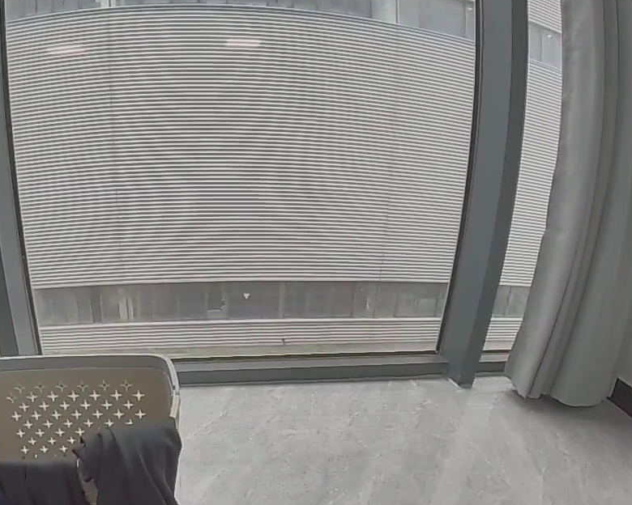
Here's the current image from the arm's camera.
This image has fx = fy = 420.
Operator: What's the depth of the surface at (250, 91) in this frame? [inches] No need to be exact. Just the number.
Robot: 48
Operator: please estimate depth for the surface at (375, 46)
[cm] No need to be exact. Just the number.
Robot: 132
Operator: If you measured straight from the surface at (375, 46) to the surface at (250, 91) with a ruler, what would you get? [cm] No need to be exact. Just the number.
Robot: 41
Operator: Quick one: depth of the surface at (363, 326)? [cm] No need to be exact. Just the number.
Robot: 150
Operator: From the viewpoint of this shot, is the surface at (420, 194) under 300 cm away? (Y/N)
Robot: Y.
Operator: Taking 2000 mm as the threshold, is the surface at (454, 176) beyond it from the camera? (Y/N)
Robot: N.
